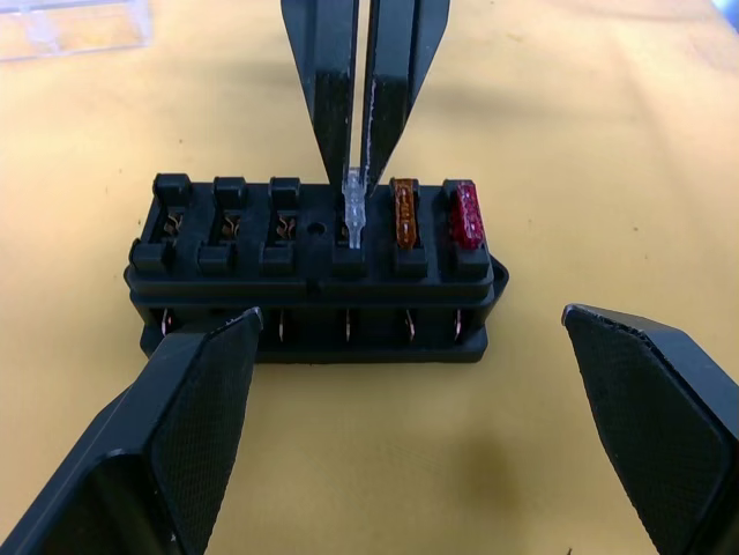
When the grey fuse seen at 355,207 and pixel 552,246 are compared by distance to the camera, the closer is the grey fuse seen at 355,207.
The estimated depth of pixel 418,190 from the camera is 4.9 in.
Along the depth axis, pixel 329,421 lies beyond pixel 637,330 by 1.7 in.
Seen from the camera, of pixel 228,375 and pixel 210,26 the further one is pixel 210,26.
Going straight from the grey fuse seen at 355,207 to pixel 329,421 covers 2.2 in.
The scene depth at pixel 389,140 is 4.3 in.
